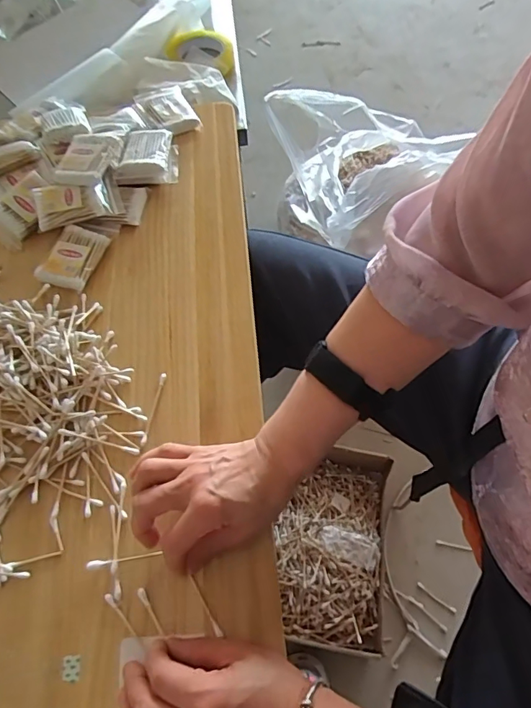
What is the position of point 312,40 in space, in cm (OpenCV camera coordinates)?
(14.8, -98.9, 152.1)

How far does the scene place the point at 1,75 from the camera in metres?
0.798

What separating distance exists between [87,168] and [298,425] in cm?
38.8

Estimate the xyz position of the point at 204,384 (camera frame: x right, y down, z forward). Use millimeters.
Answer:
(-60, 29, 470)

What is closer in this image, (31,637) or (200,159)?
(31,637)

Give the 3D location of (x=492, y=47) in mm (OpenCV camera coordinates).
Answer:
(683, -921, 1448)

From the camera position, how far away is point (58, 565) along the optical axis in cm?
39.5

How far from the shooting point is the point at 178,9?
780 mm

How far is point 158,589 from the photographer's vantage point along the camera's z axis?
385 mm

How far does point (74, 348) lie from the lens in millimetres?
473

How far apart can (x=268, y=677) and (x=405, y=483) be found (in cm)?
61.3

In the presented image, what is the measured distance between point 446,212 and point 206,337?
0.267 m

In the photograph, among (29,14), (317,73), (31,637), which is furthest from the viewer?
(317,73)

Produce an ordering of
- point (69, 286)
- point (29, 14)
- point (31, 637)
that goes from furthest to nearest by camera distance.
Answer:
point (29, 14)
point (69, 286)
point (31, 637)

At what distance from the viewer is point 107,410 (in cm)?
45.9

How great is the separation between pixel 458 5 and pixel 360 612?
1766 millimetres

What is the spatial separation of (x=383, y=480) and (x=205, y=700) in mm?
652

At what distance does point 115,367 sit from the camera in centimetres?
46.9

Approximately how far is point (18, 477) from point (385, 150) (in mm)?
1004

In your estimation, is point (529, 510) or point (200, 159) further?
point (200, 159)

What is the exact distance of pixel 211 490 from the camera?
0.360 meters

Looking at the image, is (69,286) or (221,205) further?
(221,205)

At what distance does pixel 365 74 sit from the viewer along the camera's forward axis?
1445mm
